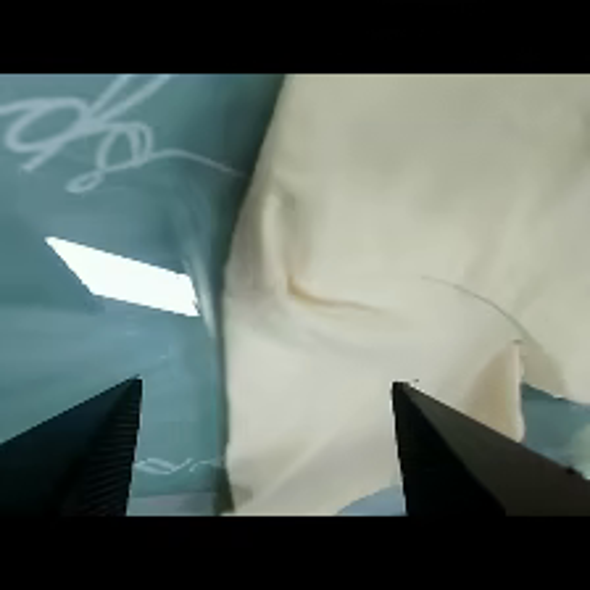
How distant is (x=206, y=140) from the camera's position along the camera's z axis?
0.161 m

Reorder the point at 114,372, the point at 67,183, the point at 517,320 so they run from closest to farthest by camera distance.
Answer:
the point at 67,183 < the point at 114,372 < the point at 517,320

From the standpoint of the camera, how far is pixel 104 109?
143 millimetres

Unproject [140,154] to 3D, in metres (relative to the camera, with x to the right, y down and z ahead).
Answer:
(-0.033, -0.037, 0.155)

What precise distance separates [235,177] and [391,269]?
8.3 cm

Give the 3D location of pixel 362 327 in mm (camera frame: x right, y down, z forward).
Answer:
(34, 9, 249)

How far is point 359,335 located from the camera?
9.94 inches

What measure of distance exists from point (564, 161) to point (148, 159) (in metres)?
0.162

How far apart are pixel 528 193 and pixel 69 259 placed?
17.0 centimetres

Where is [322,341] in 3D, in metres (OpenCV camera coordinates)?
(0.018, 0.014, 0.243)

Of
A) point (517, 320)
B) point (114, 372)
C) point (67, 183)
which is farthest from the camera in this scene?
point (517, 320)

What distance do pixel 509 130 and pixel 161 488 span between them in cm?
19.4

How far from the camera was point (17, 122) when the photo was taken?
13.7 centimetres

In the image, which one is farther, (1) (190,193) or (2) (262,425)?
(2) (262,425)

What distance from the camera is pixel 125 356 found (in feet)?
0.661

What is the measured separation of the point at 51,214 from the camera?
0.155m

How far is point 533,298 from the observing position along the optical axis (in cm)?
30.6

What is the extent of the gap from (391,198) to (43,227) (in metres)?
0.108

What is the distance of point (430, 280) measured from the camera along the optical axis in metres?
0.251

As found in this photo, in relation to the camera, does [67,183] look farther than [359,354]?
No

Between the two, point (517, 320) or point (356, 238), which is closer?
point (356, 238)

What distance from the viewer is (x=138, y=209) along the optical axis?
166mm

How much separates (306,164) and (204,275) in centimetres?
4.6
